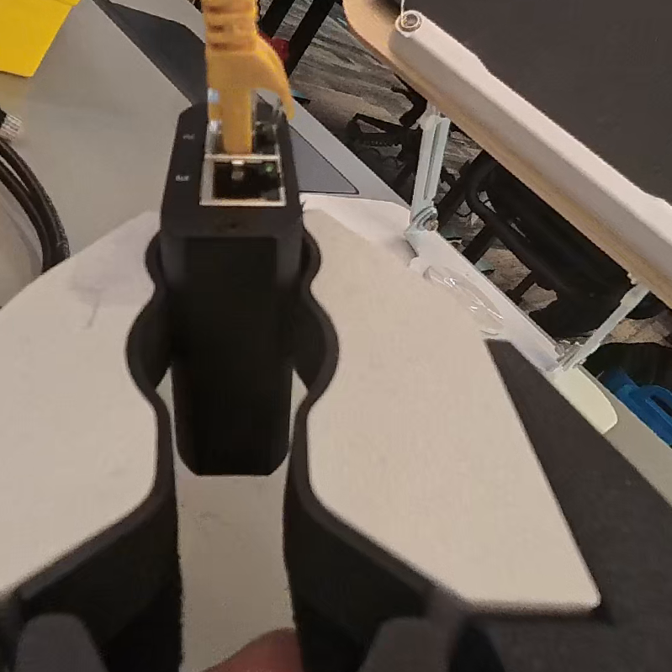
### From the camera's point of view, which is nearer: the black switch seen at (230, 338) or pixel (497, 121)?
black switch seen at (230, 338)

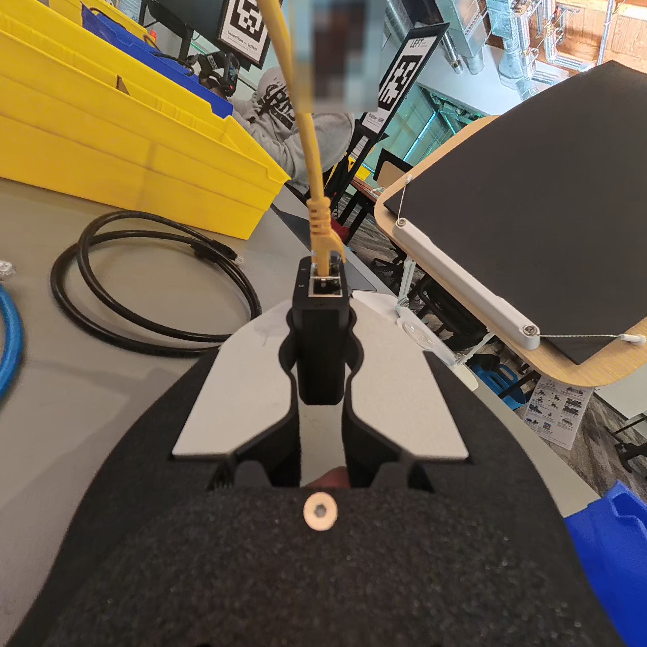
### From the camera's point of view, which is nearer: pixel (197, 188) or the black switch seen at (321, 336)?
black switch seen at (321, 336)

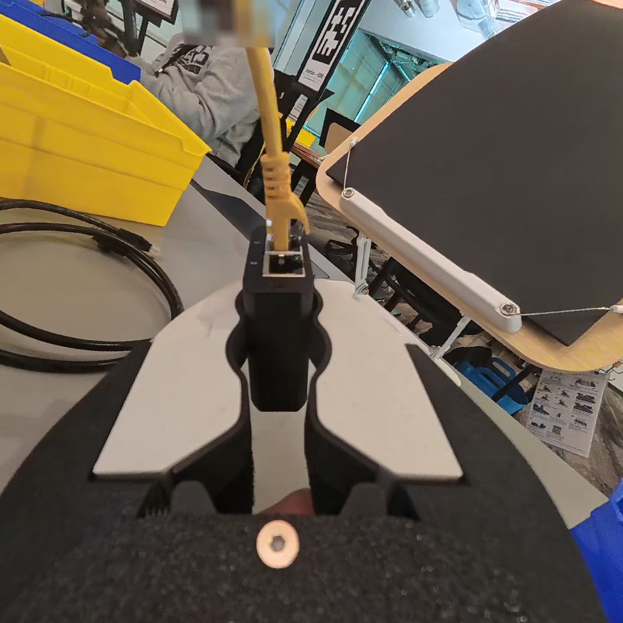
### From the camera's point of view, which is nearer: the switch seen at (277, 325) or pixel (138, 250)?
switch seen at (277, 325)

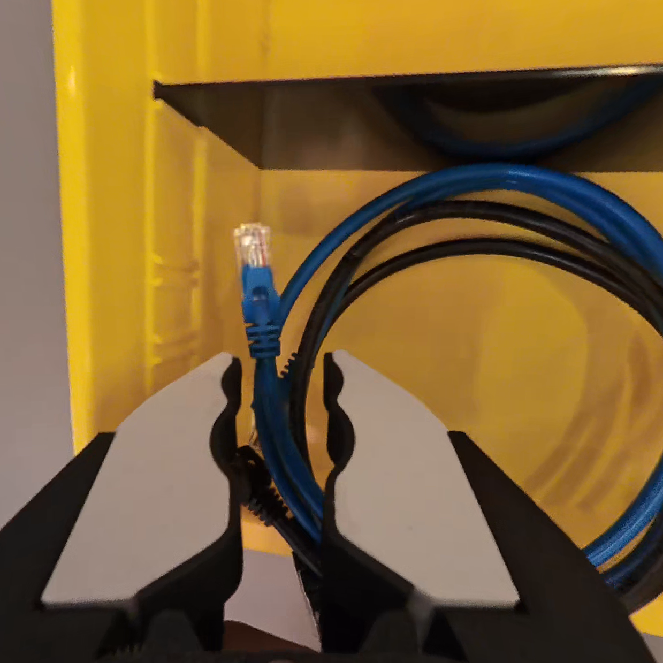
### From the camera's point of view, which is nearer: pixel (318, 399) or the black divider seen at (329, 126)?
black divider seen at (329, 126)

